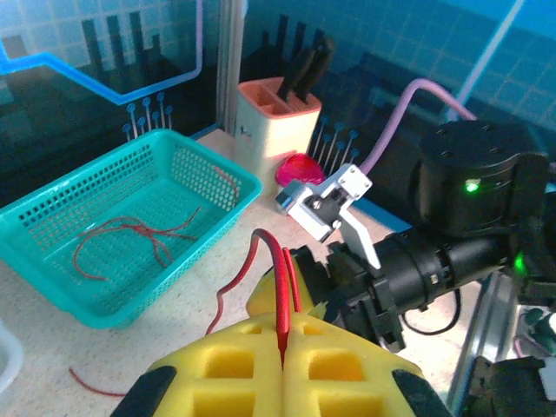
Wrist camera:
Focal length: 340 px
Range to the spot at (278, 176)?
Roughly 63.4 cm.

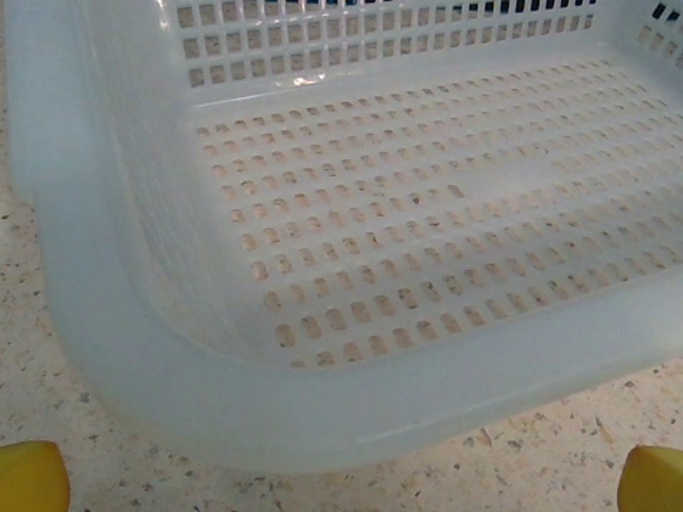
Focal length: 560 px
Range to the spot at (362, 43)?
Roughly 31.2 cm.

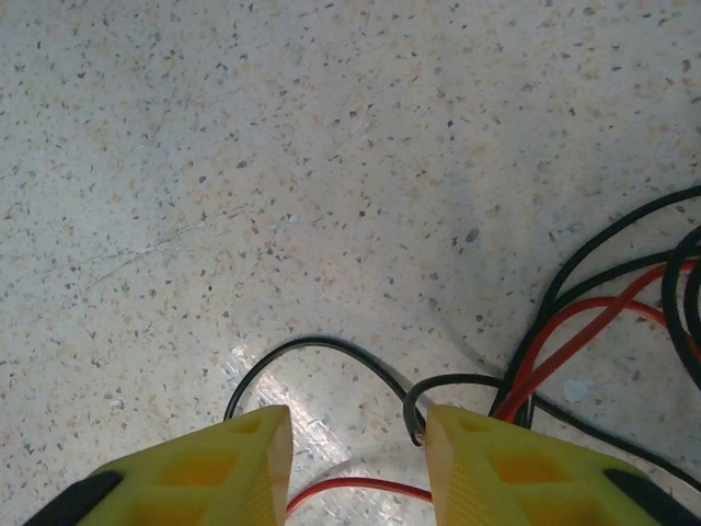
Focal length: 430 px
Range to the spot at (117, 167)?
Roughly 18.7 cm.

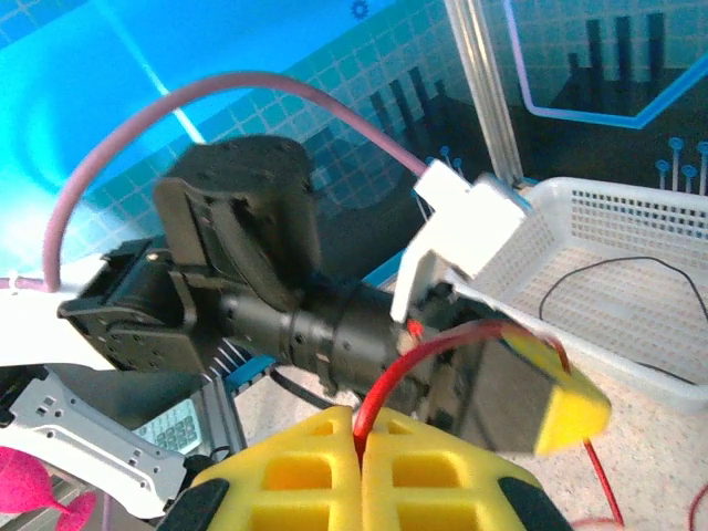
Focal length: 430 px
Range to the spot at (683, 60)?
Roughly 51.6 cm.

